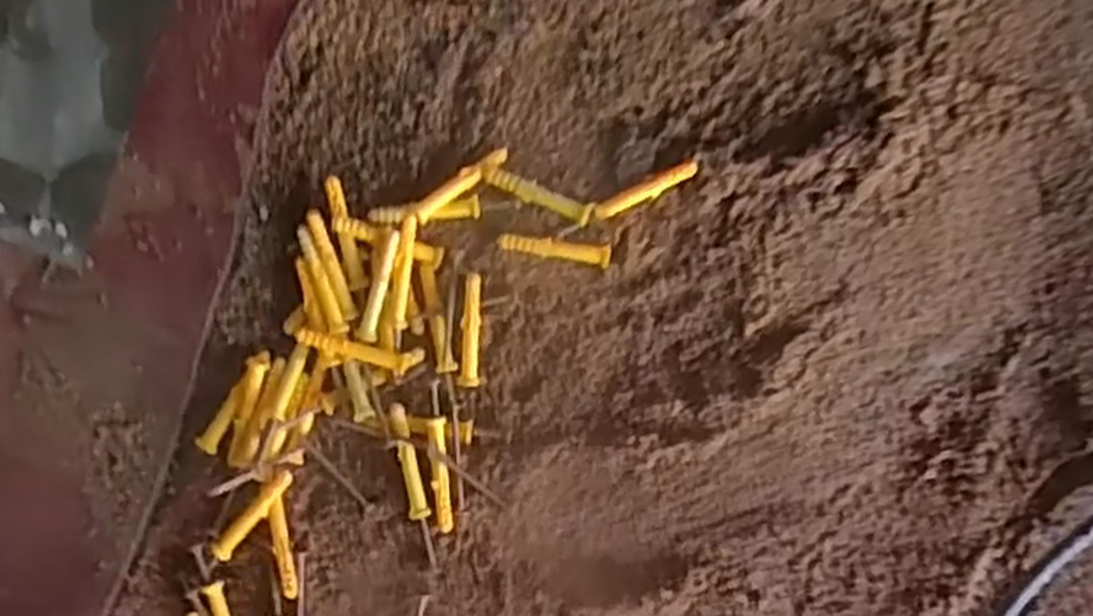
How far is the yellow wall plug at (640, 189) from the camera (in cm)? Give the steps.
Endpoints: (592, 218), (699, 164)
Physical size ≈ 6.1 cm
Apparent size = sqrt((699 - 592)^2 + (218 - 164)^2) = 120 px
Focal length ≈ 1070 px
Depth = focal length * physical size / apparent size = 1070 * 6.1 / 120 = 54.4 cm
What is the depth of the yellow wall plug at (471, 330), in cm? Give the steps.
Endpoints: (471, 272), (469, 387)
Physical size ≈ 5.8 cm
Apparent size = sqrt((471 - 469)^2 + (387 - 272)^2) = 115 px
Depth = focal length * physical size / apparent size = 1070 * 5.8 / 115 = 54.0 cm
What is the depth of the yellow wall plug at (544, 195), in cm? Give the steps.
Endpoints: (484, 174), (590, 216)
Physical size ≈ 5.8 cm
Apparent size = sqrt((590 - 484)^2 + (216 - 174)^2) = 114 px
Depth = focal length * physical size / apparent size = 1070 * 5.8 / 114 = 54.4 cm
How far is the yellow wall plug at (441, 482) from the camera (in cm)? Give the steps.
Endpoints: (435, 417), (444, 533)
Physical size ≈ 5.8 cm
Apparent size = sqrt((444 - 435)^2 + (533 - 417)^2) = 116 px
Depth = focal length * physical size / apparent size = 1070 * 5.8 / 116 = 53.5 cm
